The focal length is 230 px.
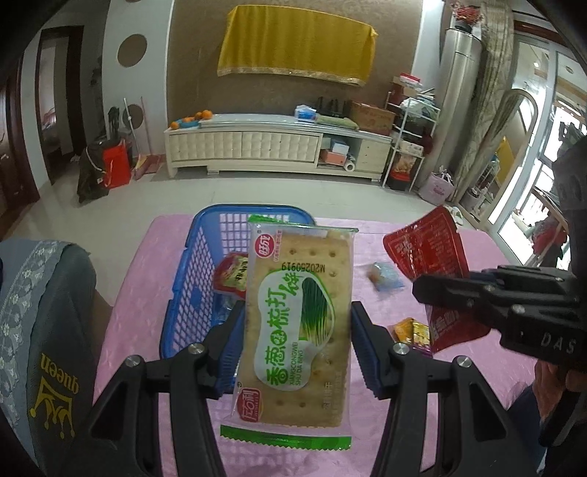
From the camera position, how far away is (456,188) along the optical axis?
5.600 ft

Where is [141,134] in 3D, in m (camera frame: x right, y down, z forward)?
(-1.318, -0.953, 1.390)

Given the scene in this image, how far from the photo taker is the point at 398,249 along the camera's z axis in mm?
140

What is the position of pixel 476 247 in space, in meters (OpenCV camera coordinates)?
(0.607, 0.002, 0.581)

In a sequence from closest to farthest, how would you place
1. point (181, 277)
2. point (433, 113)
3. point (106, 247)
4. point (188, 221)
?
point (181, 277) < point (188, 221) < point (106, 247) < point (433, 113)

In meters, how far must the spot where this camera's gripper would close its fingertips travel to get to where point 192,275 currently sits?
0.19

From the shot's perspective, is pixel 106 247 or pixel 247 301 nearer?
pixel 247 301

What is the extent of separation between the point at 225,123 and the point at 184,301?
1411 mm

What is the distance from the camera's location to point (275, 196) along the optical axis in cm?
140.5

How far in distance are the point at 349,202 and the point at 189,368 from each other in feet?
4.99

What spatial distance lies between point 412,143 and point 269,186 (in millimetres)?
1166

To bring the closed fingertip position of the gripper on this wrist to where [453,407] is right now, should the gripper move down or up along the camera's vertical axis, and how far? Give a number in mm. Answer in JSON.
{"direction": "down", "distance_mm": 18}

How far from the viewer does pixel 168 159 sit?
4.476 feet

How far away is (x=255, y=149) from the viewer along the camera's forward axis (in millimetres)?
1455

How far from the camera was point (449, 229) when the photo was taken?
0.387 ft

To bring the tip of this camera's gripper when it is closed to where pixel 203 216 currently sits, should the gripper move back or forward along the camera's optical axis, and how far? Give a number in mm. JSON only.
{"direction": "forward", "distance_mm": 180}

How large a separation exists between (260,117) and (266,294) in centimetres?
164.4

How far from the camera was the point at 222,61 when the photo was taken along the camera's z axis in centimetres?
113.2

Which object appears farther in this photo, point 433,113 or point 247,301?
point 433,113

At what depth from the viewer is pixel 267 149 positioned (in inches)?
57.80

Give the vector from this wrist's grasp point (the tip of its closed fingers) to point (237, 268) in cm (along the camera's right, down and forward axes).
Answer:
(-8.7, -0.3, 19.2)

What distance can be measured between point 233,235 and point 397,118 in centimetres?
172.8

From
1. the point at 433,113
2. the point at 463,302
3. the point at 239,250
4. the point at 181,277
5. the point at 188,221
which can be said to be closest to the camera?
the point at 463,302

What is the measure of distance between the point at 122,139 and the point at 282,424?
1993 millimetres

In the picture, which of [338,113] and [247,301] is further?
[338,113]

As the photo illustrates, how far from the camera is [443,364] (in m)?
0.06

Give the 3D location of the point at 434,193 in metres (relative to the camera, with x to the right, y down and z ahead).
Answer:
(1.192, -0.461, 1.656)
